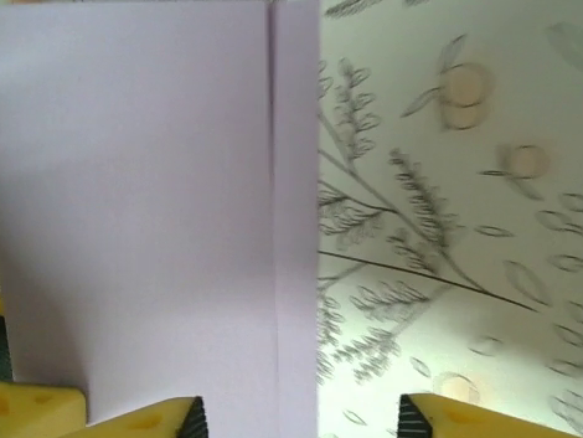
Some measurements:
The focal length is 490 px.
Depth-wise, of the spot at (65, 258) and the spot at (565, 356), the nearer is the spot at (565, 356).
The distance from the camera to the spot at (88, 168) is 12.9 centimeters.
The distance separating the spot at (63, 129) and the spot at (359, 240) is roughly 7.9 centimeters.
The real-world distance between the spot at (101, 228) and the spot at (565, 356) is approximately 11.7 centimeters.
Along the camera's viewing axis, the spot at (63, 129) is 12.3 centimeters out.
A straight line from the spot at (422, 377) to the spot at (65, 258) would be 10.0 centimeters long.
